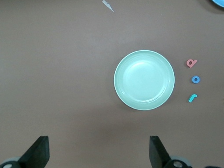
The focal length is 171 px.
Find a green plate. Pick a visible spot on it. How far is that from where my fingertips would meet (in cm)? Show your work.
Where the fingertips would meet: at (99, 139), depth: about 16.4 cm
Green plate: at (144, 80), depth: about 57.5 cm
Ahead = object depth - fingertip depth = 57.5 - 16.4 = 41.1 cm
Right of the fingertips: about 12.6 cm
Down from the fingertips: about -4.6 cm
Total distance = sqrt(ahead^2 + right^2 + down^2) = sqrt(41.1^2 + 12.6^2 + (-4.6)^2) = 43.2 cm
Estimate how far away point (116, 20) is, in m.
0.574
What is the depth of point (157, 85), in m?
0.573
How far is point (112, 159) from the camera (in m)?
0.598
